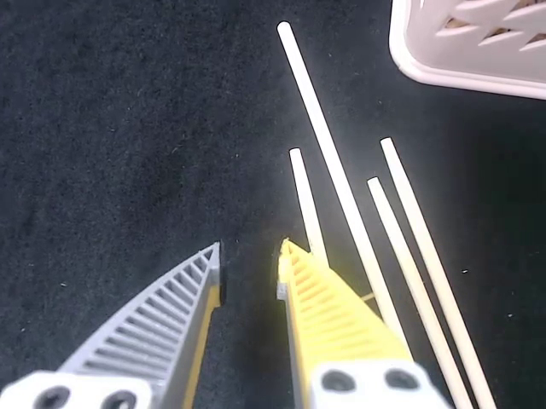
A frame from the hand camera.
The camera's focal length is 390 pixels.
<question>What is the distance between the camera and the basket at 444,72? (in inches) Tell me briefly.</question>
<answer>The basket at 444,72 is at a depth of 6.4 inches.</answer>
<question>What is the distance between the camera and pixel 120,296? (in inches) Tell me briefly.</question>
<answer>Pixel 120,296 is at a depth of 6.0 inches.</answer>
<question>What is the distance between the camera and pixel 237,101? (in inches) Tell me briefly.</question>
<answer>Pixel 237,101 is at a depth of 6.6 inches.</answer>
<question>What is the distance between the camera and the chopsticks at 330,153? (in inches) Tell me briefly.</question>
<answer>The chopsticks at 330,153 is at a depth of 6.4 inches.</answer>
